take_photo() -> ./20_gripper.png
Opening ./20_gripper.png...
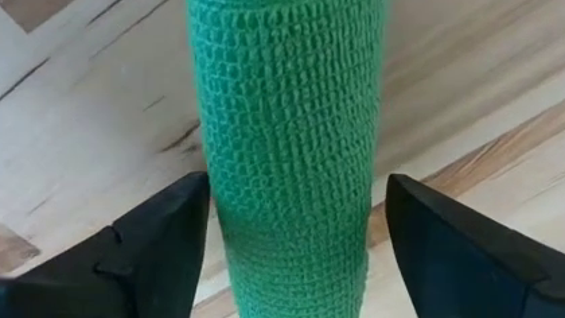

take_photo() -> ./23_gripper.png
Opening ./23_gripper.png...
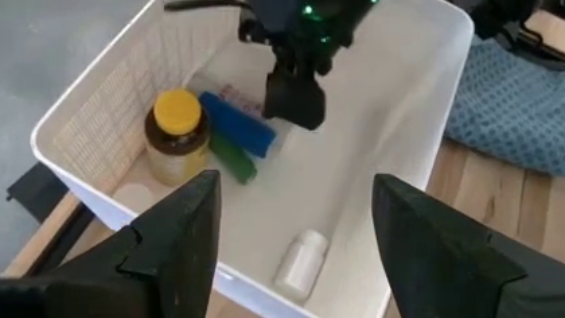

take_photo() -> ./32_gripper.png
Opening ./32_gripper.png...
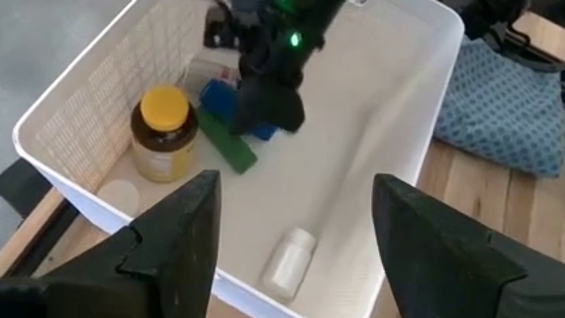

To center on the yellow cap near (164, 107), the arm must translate left.
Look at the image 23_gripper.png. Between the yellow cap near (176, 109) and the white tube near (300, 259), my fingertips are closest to the yellow cap.
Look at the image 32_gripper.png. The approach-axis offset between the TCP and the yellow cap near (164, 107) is 32.8 cm.
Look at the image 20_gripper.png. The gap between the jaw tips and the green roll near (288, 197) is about 2.2 cm.
